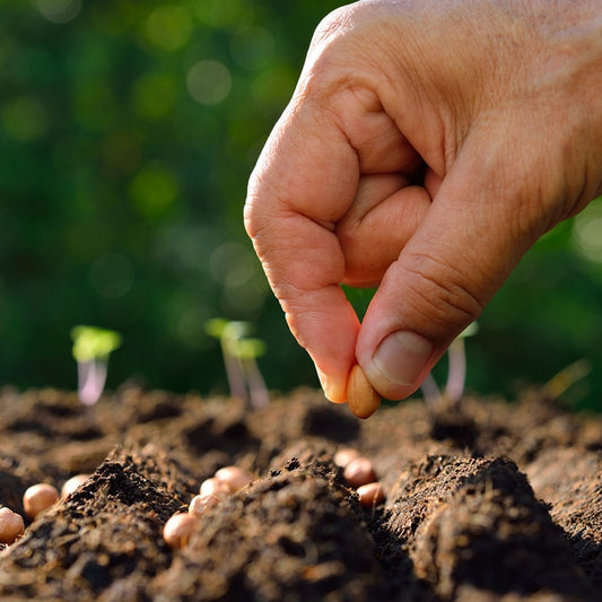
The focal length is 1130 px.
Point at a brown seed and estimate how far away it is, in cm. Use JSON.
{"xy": [361, 394], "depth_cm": 25.7}
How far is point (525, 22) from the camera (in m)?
0.231
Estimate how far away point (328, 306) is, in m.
0.262
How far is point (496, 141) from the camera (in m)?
0.230
